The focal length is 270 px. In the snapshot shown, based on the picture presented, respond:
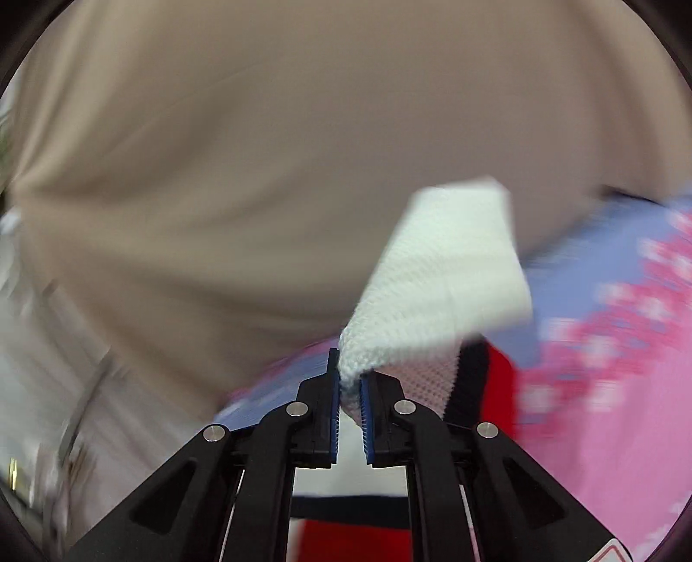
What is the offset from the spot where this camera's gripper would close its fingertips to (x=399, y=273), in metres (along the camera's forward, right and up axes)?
(0.001, 0.025, 0.046)

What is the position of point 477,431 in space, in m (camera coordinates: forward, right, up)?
(0.059, 0.035, -0.037)

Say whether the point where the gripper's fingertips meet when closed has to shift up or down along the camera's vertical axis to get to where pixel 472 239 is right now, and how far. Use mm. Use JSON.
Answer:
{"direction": "up", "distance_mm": 65}

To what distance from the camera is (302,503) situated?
0.325 meters

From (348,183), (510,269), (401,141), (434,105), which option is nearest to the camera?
(510,269)

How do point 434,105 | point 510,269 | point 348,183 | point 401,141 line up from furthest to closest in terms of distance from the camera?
point 348,183
point 401,141
point 434,105
point 510,269

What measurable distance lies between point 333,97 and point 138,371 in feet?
3.101

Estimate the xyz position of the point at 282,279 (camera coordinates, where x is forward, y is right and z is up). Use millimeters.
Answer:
(463, -113, 23)

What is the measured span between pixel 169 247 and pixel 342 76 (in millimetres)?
412

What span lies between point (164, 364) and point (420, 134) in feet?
3.001

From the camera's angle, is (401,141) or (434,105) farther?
(401,141)

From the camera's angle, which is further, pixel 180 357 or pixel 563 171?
pixel 180 357

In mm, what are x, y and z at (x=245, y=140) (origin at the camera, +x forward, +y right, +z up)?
(281, -128, 191)

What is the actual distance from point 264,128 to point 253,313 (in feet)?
1.386

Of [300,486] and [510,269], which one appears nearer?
[510,269]

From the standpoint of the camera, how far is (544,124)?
208 mm

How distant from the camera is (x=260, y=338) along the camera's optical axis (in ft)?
2.183

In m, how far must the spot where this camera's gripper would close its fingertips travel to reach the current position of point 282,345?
0.581

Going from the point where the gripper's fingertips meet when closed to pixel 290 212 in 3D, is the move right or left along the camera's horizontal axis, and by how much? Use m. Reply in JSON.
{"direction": "left", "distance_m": 0.080}

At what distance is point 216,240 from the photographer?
404mm

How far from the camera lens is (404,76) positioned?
8.12 inches

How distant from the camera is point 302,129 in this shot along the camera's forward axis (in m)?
0.266

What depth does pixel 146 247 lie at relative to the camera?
0.424 m

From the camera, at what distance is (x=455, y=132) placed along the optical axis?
0.799 feet

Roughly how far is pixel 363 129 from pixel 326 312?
1.155 ft

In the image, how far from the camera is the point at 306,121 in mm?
259

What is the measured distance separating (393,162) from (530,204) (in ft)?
0.663
